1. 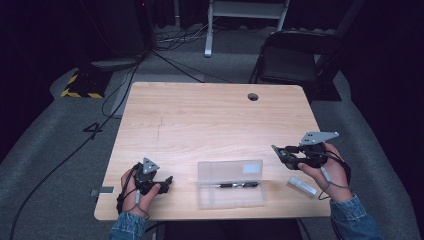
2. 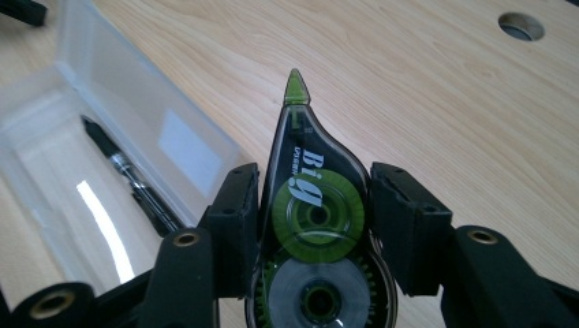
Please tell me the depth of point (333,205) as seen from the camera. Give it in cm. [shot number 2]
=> 8.9
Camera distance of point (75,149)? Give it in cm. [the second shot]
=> 23.9
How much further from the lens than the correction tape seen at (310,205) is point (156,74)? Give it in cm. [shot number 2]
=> 19.1
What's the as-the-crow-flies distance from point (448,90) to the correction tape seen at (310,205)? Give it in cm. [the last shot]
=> 25.5
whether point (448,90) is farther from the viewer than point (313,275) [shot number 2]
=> Yes
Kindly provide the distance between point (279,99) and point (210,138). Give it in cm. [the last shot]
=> 7.1
